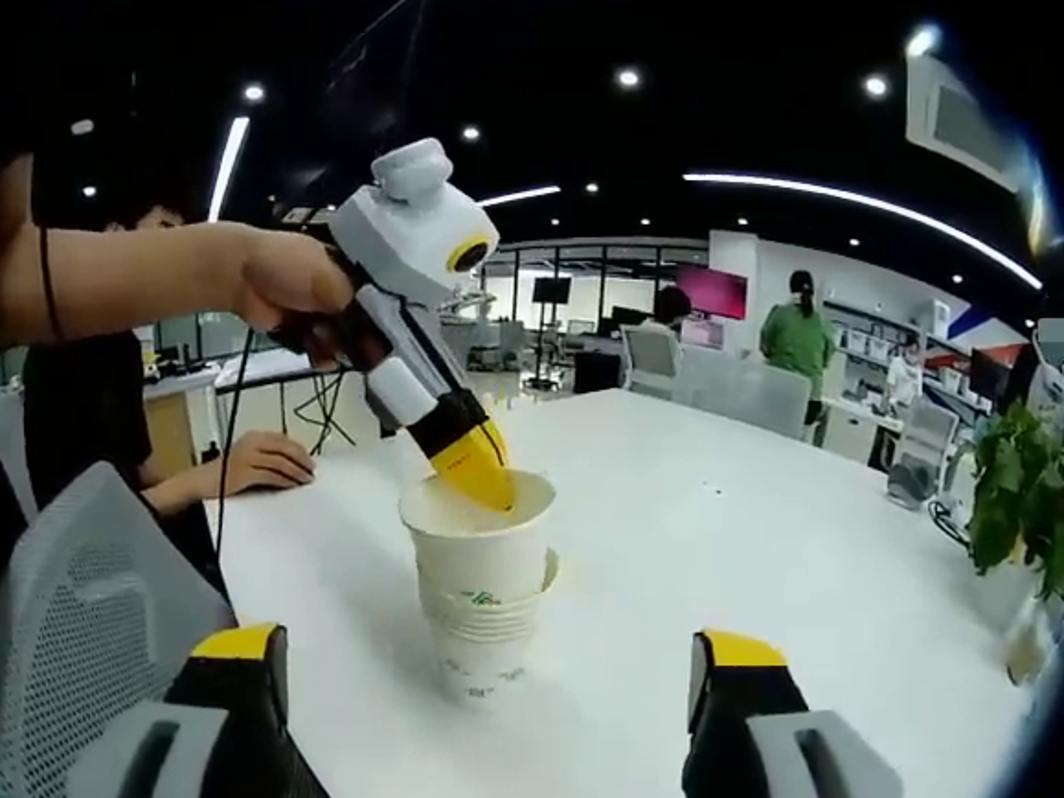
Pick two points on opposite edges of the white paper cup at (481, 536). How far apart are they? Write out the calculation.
Actual size ≈ 5.5 cm
Edges: (412, 536), (544, 536)
Size in pixels = 544 − 412 = 132 px
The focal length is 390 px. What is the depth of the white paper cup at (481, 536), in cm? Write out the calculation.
Depth = focal length × actual size ÷ size in pixels = 390 × 5.5 ÷ 132 = 16.2 cm
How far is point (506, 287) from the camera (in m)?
5.02
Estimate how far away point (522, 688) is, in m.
0.21
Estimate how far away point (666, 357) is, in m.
2.02
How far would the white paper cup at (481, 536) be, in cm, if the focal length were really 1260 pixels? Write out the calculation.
Depth = focal length × actual size ÷ size in pixels = 1260 × 5.5 ÷ 132 = 52.5 cm
